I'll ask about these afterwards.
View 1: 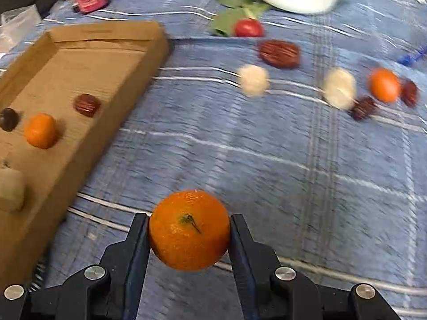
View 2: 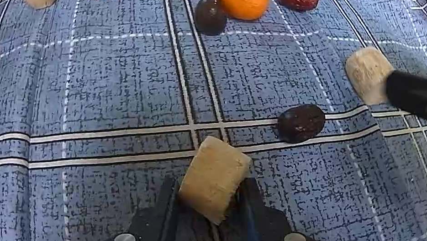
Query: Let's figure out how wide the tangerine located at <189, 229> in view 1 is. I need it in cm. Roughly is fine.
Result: That'd be about 3 centimetres.
